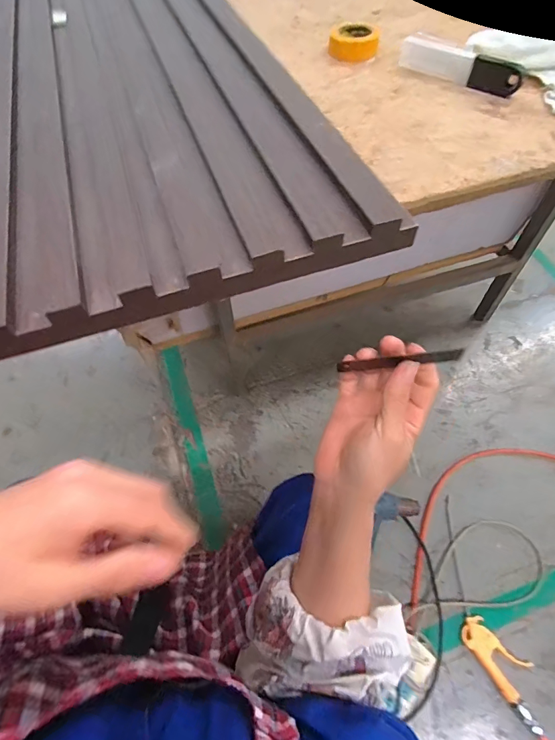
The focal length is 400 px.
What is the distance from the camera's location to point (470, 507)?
0.91 m

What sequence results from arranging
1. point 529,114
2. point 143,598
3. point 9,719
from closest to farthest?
point 9,719, point 529,114, point 143,598

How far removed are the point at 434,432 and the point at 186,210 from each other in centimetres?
91.3

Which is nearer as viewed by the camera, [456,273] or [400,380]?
[400,380]

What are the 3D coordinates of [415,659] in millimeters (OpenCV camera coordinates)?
(252, 527, 728)

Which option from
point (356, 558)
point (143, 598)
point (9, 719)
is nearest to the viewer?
point (9, 719)

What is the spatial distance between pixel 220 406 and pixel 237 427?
0.262ft

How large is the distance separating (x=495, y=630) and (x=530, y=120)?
0.87 m

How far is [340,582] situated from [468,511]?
73.3 cm

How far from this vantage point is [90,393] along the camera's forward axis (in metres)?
1.10

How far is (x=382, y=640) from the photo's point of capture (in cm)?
29.8

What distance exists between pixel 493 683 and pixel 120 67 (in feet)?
3.56

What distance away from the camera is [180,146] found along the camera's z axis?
307 mm

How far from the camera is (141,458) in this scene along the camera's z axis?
3.269 feet

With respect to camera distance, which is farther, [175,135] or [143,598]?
[143,598]

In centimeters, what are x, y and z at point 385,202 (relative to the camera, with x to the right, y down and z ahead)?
(7.0, -10.8, 25.9)

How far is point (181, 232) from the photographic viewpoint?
258mm

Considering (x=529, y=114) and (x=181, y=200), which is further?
(x=529, y=114)

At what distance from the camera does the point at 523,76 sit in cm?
36.9

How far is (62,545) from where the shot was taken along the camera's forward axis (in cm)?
18.9

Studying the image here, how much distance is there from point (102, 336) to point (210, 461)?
1.696 feet

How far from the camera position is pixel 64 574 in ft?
0.62

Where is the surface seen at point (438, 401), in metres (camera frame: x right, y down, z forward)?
(0.430, 0.083, 1.066)
